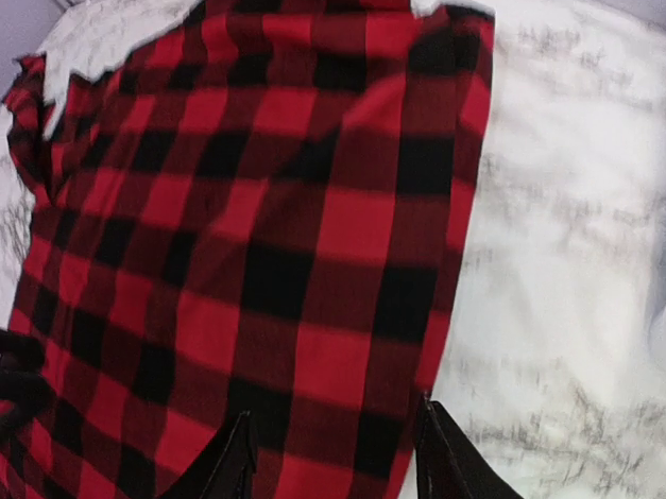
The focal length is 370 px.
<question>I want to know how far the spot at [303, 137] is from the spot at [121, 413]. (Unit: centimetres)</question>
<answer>22.9 centimetres</answer>
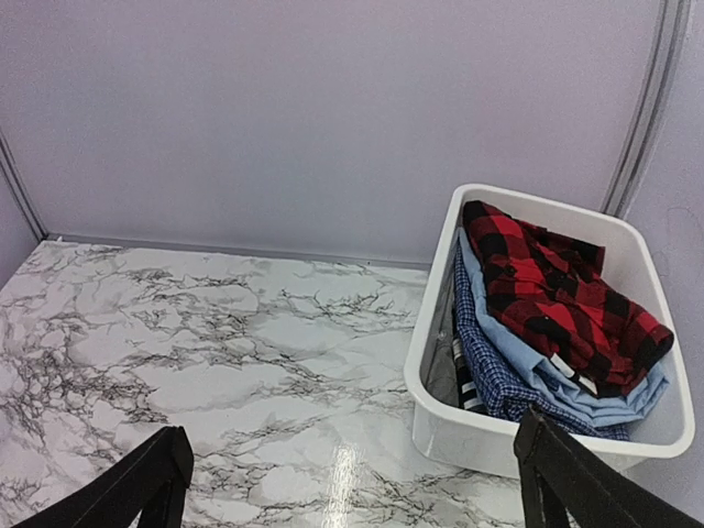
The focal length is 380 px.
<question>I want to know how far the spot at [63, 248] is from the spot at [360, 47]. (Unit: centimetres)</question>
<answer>73.3 centimetres</answer>
